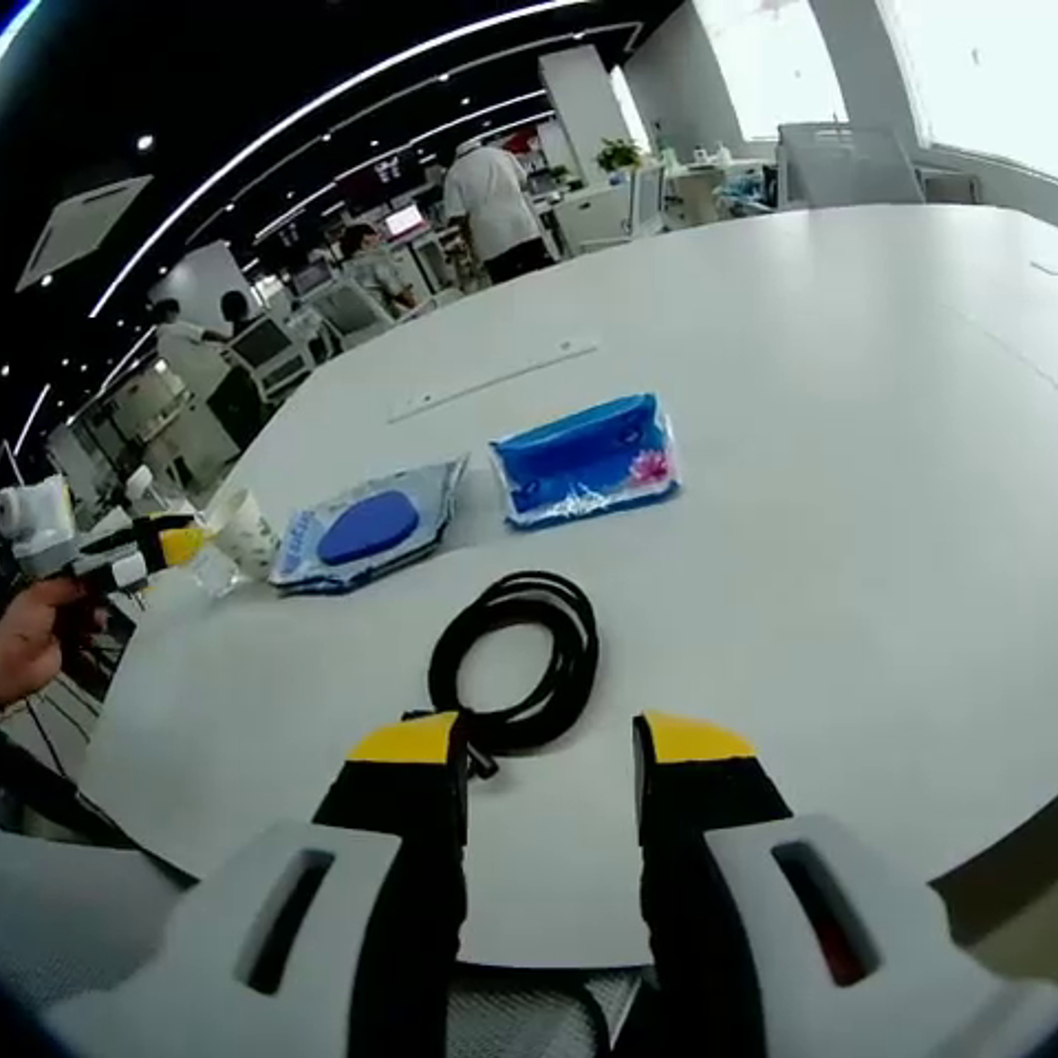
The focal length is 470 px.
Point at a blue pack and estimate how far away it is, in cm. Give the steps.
Position in the image: (587, 457)
Endpoints: (503, 483), (674, 440)
Span in the image = √((674 − 503)² + (483 − 440)²) = 176 px
Actual span ≈ 13.4 cm
Distance from the camera = focal length × actual span / span in the image = 470 × 13.4 / 176 = 35.8 cm
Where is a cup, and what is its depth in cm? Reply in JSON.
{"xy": [236, 530], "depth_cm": 38.8}
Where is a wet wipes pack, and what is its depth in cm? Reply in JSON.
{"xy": [362, 530], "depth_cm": 40.1}
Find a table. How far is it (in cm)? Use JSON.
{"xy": [935, 439], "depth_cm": 25.1}
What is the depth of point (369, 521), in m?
0.409
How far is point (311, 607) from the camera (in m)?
0.369
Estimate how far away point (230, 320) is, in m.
2.250
